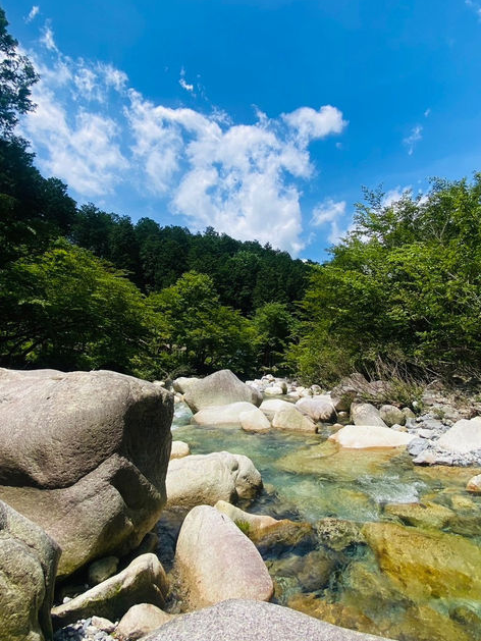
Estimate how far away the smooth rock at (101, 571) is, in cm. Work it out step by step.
Endpoints: (87, 577), (119, 561)
Physical size ≈ 30.2 cm
Size in the image = √((119 − 87)² + (577 − 561)²) = 36 px
Focal length ≈ 370 px
Distance from the camera = focal length × physical size / size in the image = 370 × 30.2 / 36 = 310.4 cm
